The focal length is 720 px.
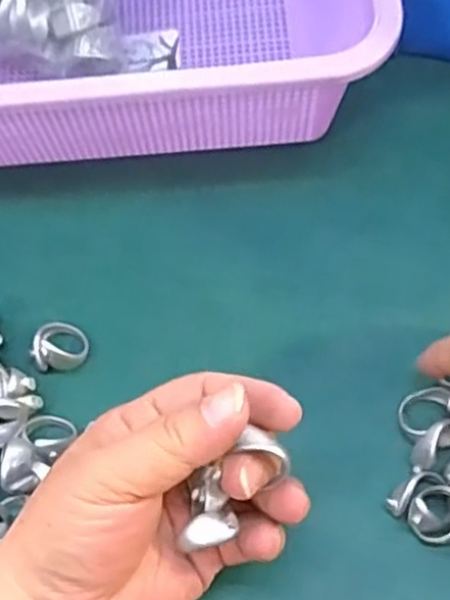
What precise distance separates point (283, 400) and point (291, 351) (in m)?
0.106

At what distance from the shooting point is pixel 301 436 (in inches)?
12.75

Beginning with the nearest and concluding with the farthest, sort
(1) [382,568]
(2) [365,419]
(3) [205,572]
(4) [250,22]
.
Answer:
(3) [205,572] < (1) [382,568] < (2) [365,419] < (4) [250,22]

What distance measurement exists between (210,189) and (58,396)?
0.141 m

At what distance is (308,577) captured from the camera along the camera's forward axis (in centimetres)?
28.6

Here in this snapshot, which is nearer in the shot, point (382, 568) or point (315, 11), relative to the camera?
point (382, 568)

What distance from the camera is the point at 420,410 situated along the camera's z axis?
1.063ft

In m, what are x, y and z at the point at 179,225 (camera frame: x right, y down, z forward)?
(-0.024, -0.037, 0.397)

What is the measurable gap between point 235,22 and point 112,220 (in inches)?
5.73

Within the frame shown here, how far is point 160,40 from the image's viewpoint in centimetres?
45.6

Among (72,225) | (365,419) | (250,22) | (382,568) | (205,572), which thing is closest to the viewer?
(205,572)

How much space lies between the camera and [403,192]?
0.392 m

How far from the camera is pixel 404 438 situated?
1.045 feet

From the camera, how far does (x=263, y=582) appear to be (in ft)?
0.933

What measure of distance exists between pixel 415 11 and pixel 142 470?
0.311 meters

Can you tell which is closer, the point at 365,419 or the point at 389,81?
the point at 365,419

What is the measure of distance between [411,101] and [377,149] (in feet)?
0.127

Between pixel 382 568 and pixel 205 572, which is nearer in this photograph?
pixel 205 572

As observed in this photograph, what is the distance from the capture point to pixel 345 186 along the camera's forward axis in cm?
39.7

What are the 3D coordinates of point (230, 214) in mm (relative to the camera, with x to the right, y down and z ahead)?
(3, -42, 396)

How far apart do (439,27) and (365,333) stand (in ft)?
0.589

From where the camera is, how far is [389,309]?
13.99 inches

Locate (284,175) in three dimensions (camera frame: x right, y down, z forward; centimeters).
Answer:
(3.1, -6.3, 40.4)
